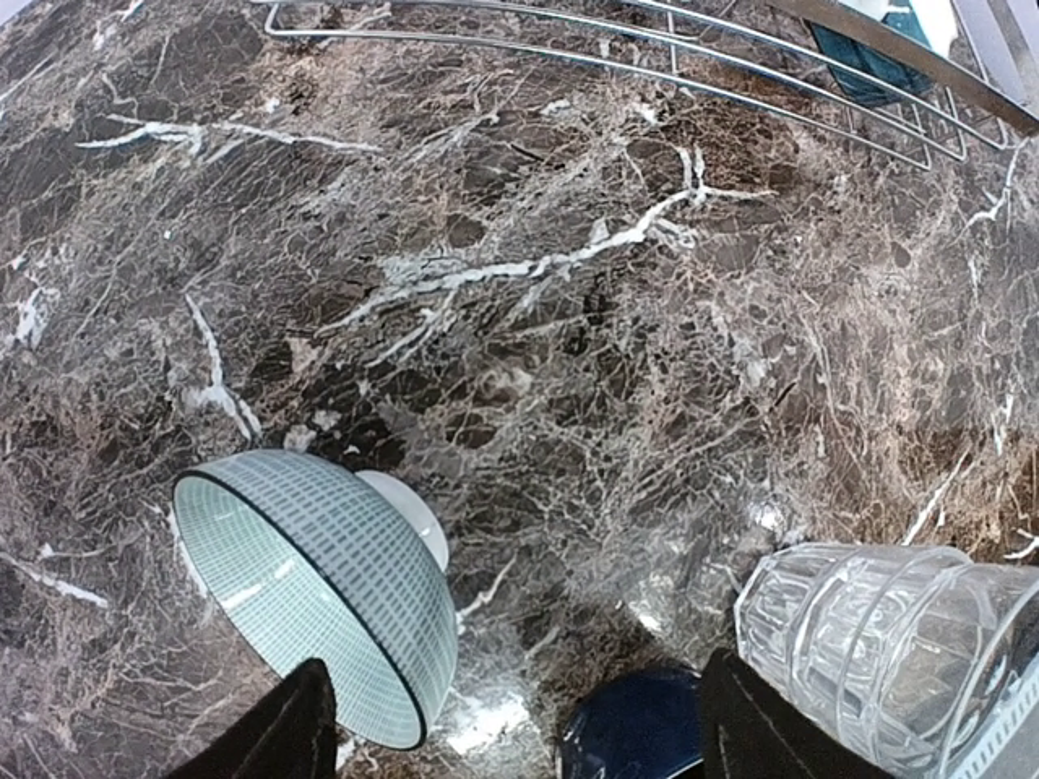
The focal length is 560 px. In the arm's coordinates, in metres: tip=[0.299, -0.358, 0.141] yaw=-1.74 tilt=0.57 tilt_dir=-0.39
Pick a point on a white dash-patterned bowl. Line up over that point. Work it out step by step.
White dash-patterned bowl: at (348, 547)
Going straight down, the gripper lands at: (473, 569)
Error right in the image ≈ -0.035 m
Error up in the image ≈ 0.021 m
Image right, in the arm's axes = (cos(yaw), sin(yaw)) = (cos(-1.74), sin(-1.74)) = (-0.168, -0.986)
Image up, in the arm's axes = (-sin(yaw), cos(yaw)) = (0.986, -0.168)
Move = error right × image right + error up × image up = -0.035 × (-0.168, -0.986) + 0.021 × (0.986, -0.168) = (0.027, 0.031) m
Target = tip + move = (0.299, -0.358) + (0.027, 0.031) = (0.326, -0.327) m
Length of the move = √(0.027² + 0.031²) = 0.041 m
Lined up before moving (within 0.02 m)? 0.041 ≥ 0.02, so no
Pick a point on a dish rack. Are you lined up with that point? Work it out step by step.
Dish rack: at (719, 52)
Going straight down, the gripper lands at: (473, 569)
Error right in the image ≈ 0.134 m
Error up in the image ≈ 0.257 m
Image right, in the arm's axes = (cos(yaw), sin(yaw)) = (cos(-1.74), sin(-1.74)) = (-0.168, -0.986)
Image up, in the arm's axes = (-sin(yaw), cos(yaw)) = (0.986, -0.168)
Move = error right × image right + error up × image up = 0.134 × (-0.168, -0.986) + 0.257 × (0.986, -0.168) = (0.231, -0.175) m
Target = tip + move = (0.299, -0.358) + (0.231, -0.175) = (0.530, -0.533) m
Length of the move = √(0.231² + (-0.175)²) = 0.290 m
Lined up (within 0.02 m)? 0.290 ≥ 0.02, so no
